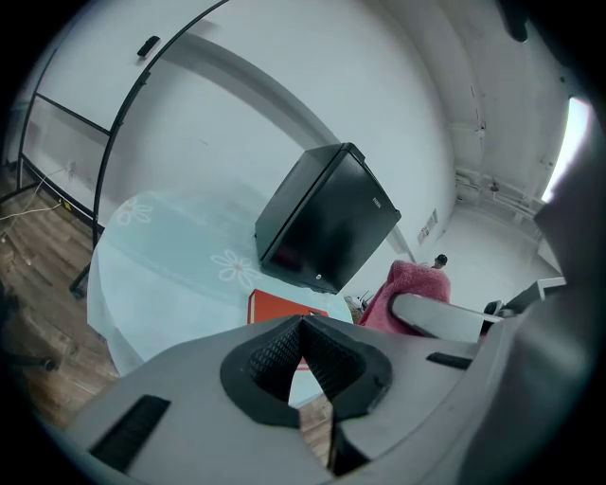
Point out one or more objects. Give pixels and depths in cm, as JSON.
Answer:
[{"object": "book", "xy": [275, 306], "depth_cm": 31.1}]

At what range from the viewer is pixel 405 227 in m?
1.526

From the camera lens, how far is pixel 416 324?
0.264 feet

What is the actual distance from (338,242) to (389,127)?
1114 mm

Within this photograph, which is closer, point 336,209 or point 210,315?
point 210,315

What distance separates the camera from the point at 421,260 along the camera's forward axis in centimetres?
224.0

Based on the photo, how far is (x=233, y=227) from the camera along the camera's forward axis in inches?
22.71

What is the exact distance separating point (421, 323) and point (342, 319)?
19.51 inches

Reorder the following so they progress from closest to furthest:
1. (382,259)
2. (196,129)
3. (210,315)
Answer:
(210,315), (196,129), (382,259)

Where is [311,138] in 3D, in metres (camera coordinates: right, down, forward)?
(0.052, -0.703, 0.837)

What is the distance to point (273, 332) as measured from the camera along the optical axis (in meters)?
0.078

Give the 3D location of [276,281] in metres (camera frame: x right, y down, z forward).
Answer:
(-0.088, 0.131, 0.463)

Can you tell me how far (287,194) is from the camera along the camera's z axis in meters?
0.517

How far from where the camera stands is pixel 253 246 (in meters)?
0.558

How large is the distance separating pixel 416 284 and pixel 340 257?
42.3cm

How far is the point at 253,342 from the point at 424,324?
0.115m

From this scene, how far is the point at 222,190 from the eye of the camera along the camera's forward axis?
0.794 meters

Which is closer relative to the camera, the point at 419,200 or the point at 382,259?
the point at 419,200
